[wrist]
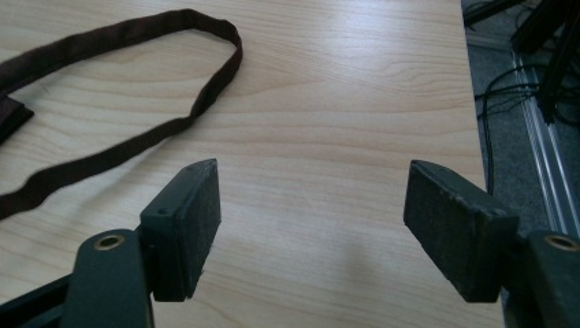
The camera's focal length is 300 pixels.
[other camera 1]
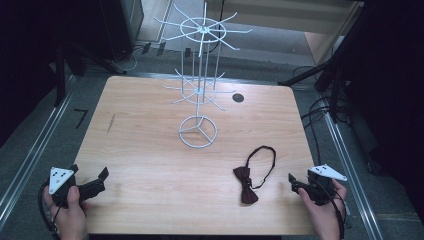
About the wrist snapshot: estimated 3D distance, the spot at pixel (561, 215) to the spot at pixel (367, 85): 1.016 m.
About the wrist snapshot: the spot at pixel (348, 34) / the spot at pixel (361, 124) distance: 0.073 m.
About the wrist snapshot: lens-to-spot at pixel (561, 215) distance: 0.849 m.
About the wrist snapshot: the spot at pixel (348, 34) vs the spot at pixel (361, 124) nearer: The spot at pixel (361, 124).
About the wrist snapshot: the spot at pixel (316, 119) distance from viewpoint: 0.164 m.
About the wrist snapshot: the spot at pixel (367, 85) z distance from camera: 0.177 m.
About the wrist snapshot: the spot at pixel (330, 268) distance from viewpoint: 0.128 m.
